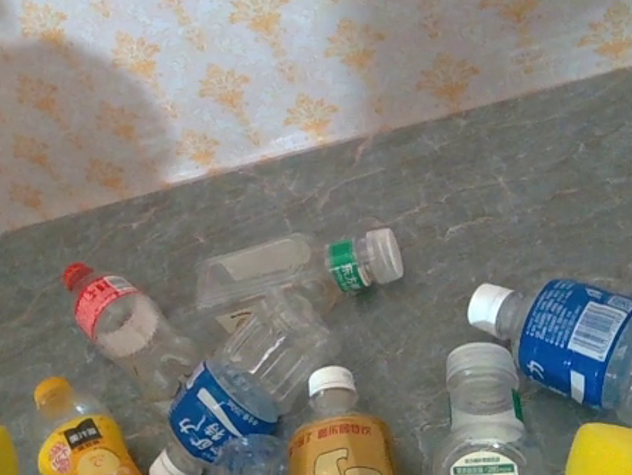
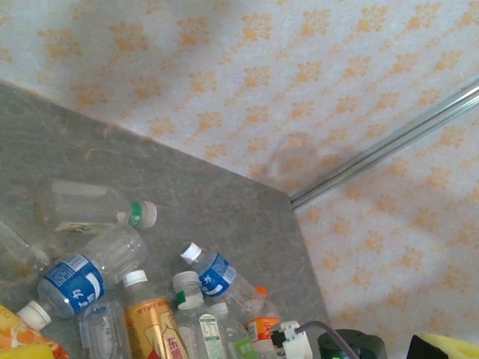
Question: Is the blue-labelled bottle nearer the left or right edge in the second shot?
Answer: left

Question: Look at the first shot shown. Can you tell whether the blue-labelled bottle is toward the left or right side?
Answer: right

